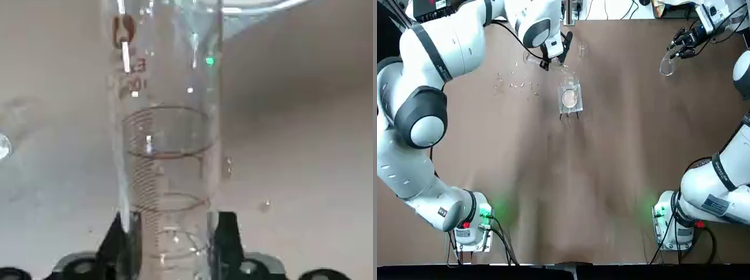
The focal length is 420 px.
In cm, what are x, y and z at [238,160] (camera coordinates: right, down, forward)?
(5.1, 2.0, 42.2)

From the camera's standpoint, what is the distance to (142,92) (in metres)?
0.10

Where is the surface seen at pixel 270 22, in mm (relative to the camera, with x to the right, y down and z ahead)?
(76, -105, 365)

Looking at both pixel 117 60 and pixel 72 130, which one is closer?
pixel 117 60

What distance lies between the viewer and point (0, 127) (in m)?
0.44

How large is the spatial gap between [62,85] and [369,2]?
0.29m

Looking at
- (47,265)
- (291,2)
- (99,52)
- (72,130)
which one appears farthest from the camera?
(47,265)

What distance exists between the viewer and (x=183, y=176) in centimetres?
10.9

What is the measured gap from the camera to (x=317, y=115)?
0.40 metres

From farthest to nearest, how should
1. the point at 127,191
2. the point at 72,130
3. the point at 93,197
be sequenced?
the point at 93,197
the point at 72,130
the point at 127,191

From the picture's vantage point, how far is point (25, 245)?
49.3 cm

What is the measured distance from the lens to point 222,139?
1.361 feet

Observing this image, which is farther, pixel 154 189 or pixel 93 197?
pixel 93 197

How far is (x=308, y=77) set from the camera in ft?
1.25

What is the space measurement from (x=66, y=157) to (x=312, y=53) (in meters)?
0.27

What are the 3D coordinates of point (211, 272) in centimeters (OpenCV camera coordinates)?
(0.8, 3.9, 12.9)

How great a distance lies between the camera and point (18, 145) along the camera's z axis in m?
0.44

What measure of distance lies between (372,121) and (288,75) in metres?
0.09

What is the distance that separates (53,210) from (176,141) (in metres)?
0.40

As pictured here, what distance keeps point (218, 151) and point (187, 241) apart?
302 mm

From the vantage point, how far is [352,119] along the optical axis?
393mm

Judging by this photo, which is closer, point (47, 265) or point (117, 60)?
point (117, 60)
